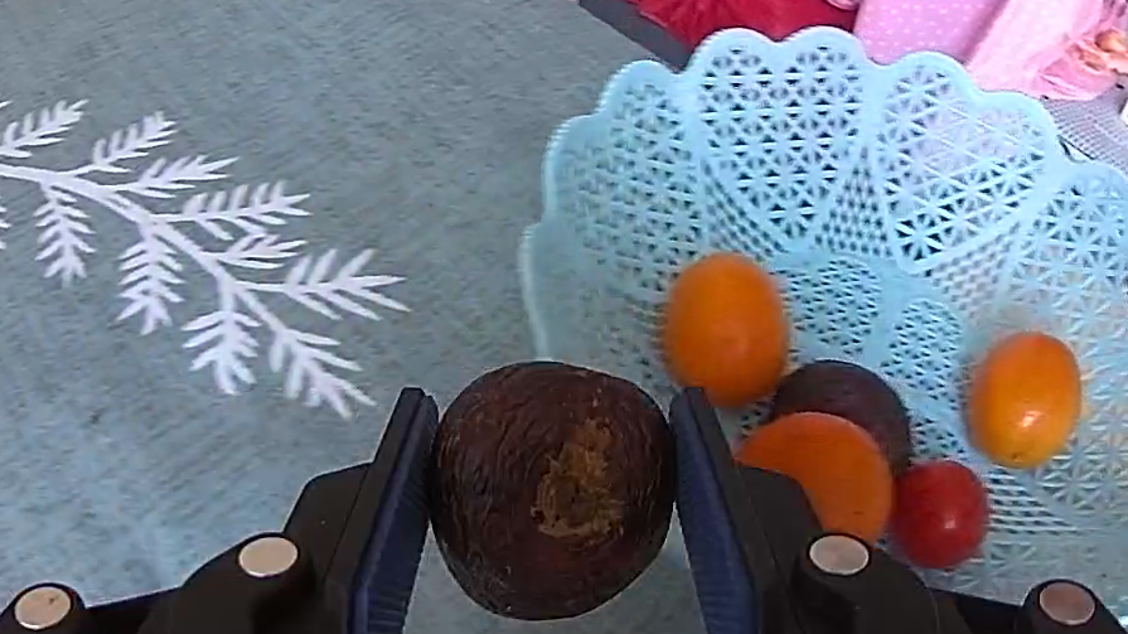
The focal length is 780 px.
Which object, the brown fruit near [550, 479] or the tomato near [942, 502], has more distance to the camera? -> tomato
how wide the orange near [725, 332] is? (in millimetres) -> 35
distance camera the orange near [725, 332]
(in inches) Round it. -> 8
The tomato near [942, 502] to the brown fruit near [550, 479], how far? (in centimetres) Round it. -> 13
